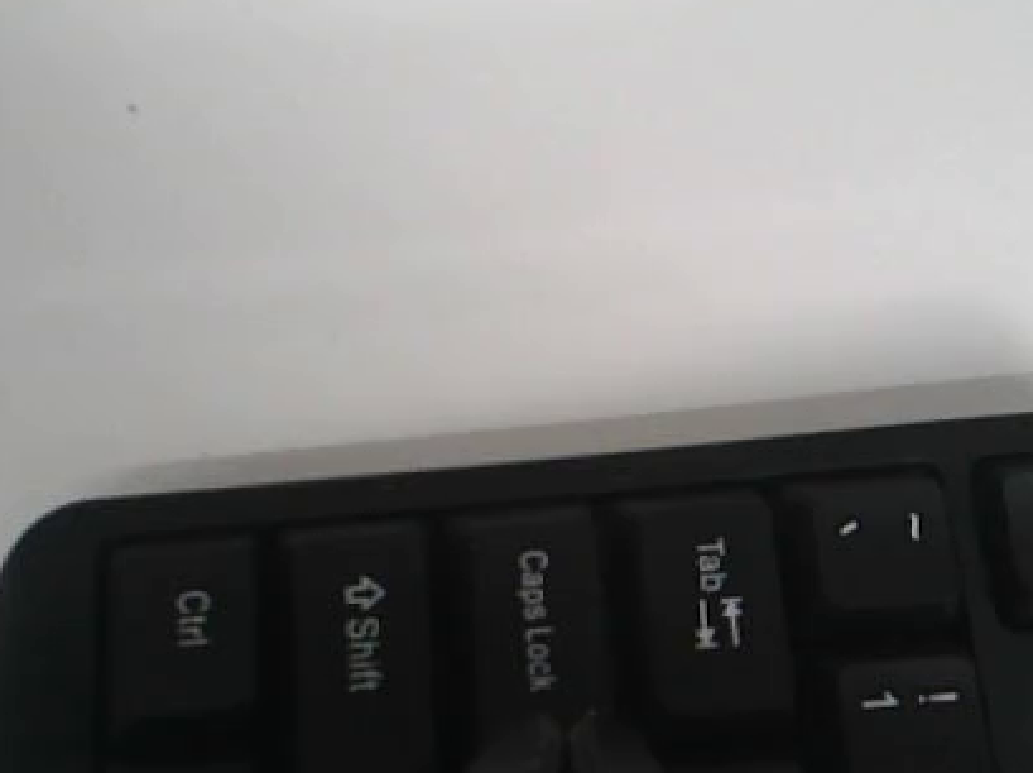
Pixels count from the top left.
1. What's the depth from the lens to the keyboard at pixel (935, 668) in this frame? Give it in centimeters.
around 13.1 centimeters
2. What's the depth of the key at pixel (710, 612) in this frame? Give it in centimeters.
around 13.4 centimeters
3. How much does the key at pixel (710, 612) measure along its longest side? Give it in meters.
around 0.024 meters
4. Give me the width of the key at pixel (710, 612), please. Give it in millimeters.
around 16 millimeters
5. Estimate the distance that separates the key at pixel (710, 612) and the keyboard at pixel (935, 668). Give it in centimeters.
around 2.4 centimeters
